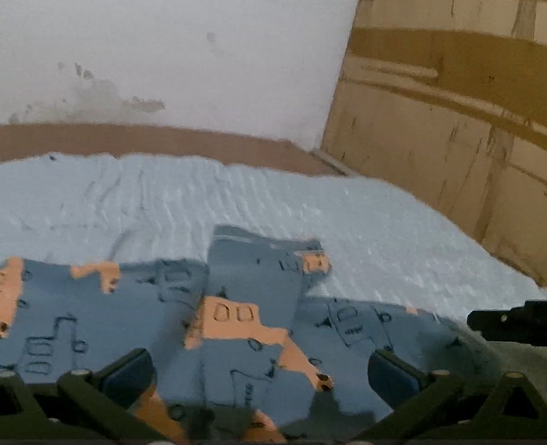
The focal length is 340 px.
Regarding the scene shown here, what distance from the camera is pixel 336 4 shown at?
1338 mm

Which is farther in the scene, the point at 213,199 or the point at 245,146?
the point at 245,146

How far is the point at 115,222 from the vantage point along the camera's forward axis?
1.233ft

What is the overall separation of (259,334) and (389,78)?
1.22m

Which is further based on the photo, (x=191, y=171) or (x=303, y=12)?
(x=303, y=12)

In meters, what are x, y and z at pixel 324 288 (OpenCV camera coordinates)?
(0.051, 0.066, 0.332)

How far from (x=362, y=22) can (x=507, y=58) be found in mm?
807

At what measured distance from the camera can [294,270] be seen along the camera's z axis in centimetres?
30.8

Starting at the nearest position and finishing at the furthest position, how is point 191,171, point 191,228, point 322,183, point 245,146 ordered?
point 191,228 → point 191,171 → point 322,183 → point 245,146

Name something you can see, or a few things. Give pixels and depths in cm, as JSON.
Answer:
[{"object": "pale blue bedspread", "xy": [304, 201], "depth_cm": 56.6}]

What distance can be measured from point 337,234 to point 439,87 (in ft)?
2.54

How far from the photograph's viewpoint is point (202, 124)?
4.637ft

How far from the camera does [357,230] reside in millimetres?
516

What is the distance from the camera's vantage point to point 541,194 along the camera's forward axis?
24.17 inches

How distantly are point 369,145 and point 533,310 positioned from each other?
111.0cm

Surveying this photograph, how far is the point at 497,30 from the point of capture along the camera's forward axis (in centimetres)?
69.4

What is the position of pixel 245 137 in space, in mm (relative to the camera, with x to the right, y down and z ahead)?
(-115, -364, 1413)

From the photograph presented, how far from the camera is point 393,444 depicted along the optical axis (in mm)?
55
